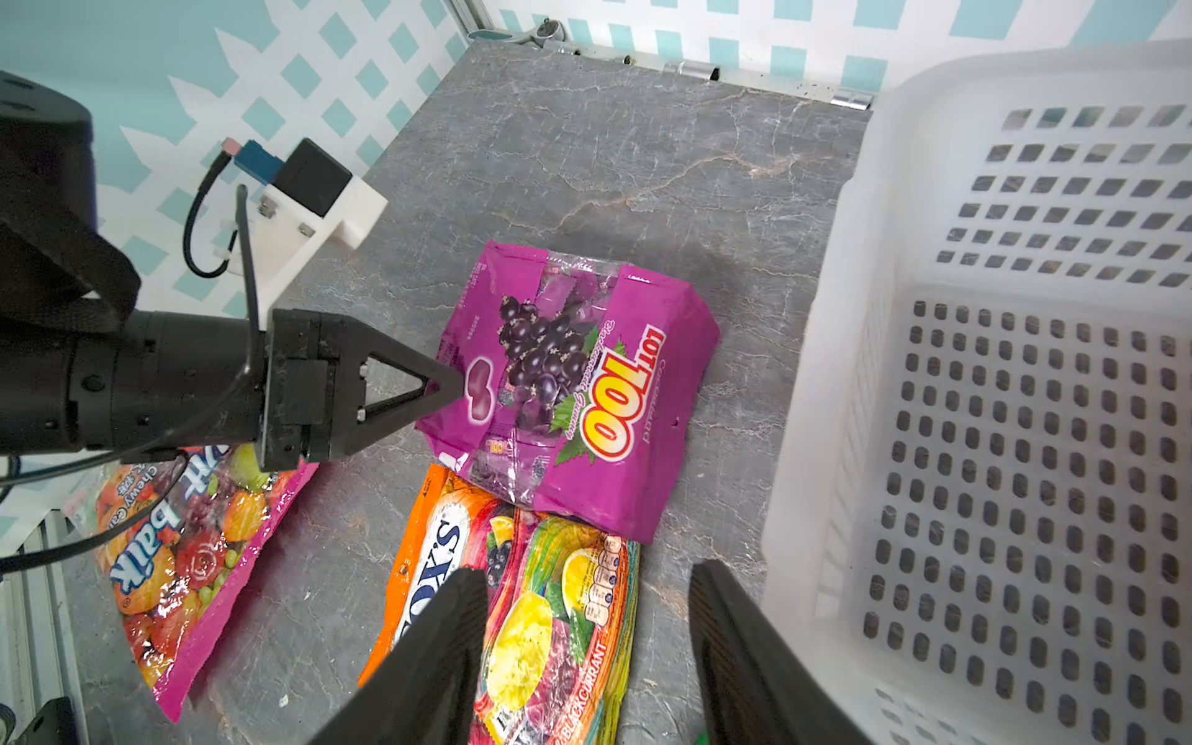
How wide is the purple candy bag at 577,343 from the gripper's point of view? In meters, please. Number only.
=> 0.163
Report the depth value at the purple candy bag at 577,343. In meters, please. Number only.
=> 0.241
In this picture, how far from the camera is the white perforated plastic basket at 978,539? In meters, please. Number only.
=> 0.199
